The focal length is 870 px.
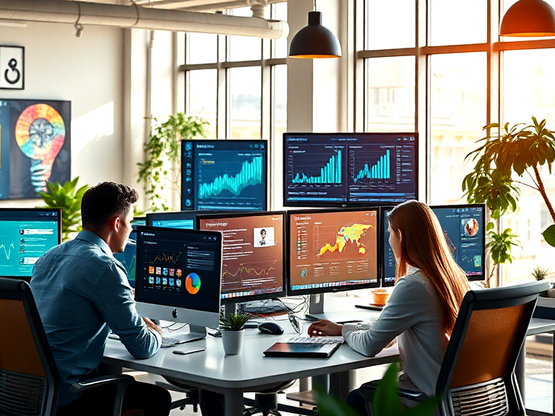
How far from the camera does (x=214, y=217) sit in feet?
12.3

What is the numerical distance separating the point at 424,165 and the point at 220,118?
263 cm

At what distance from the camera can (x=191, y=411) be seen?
5363 millimetres

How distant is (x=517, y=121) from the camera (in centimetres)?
685

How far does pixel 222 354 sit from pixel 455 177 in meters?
4.34

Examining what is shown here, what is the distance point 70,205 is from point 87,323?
506 cm

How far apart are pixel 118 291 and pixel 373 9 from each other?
5.23 meters

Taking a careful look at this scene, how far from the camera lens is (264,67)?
8.81 metres

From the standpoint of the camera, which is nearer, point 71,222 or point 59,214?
point 59,214

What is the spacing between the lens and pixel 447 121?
7318 mm

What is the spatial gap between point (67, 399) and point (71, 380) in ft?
0.22

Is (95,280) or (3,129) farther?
(3,129)

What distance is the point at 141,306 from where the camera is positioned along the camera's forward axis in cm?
370

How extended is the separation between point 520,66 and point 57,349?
4.79m

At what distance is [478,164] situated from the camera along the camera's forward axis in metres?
5.64

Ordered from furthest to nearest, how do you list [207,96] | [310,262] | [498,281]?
[207,96], [498,281], [310,262]

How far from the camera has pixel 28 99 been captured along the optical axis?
846 centimetres

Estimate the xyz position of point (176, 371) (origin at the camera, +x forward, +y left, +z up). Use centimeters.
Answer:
(313, 36, -59)

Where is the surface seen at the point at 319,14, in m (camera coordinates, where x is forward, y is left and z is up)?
(5.51, -0.27, 1.23)

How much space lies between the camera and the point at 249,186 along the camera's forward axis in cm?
603

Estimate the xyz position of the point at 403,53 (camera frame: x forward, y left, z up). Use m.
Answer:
(7.54, -1.09, 1.34)

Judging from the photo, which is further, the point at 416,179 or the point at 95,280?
the point at 416,179

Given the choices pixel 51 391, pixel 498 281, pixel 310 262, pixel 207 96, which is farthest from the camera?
pixel 207 96
